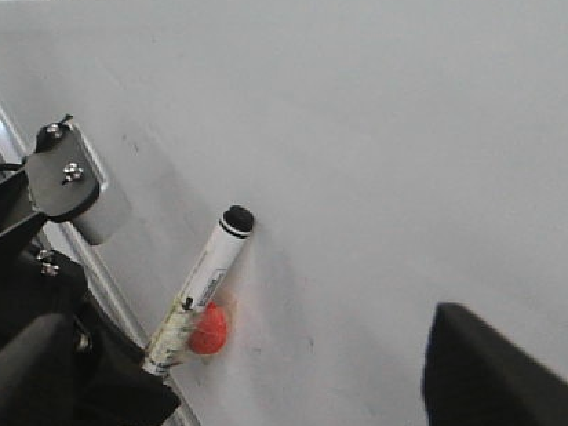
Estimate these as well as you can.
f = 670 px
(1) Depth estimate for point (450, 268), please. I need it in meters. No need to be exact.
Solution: 0.22 m
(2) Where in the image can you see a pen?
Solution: (201, 287)
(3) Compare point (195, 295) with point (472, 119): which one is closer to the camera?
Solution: point (472, 119)
